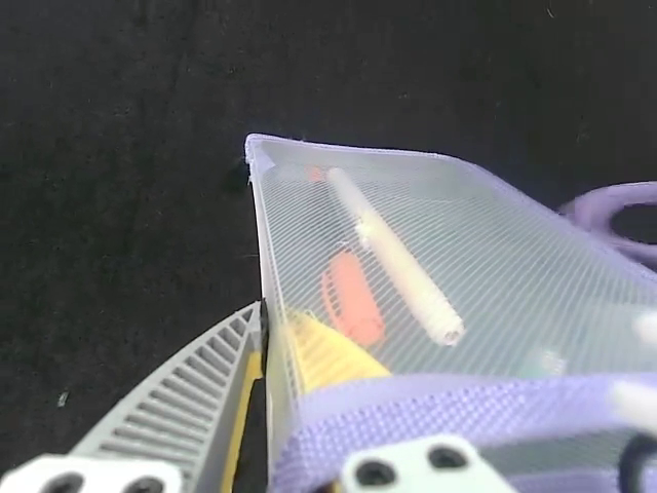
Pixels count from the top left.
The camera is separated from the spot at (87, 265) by 28.2 centimeters.
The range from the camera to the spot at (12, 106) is 28.8 centimeters.
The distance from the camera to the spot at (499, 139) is 30.9 centimeters.
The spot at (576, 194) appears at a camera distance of 30.9 centimeters.
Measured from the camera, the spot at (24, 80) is 29.1 centimeters away.
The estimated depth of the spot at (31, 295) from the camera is 27.7 centimeters.
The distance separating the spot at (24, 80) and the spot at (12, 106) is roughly 1.8 centimeters.
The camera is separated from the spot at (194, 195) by 29.1 centimeters.
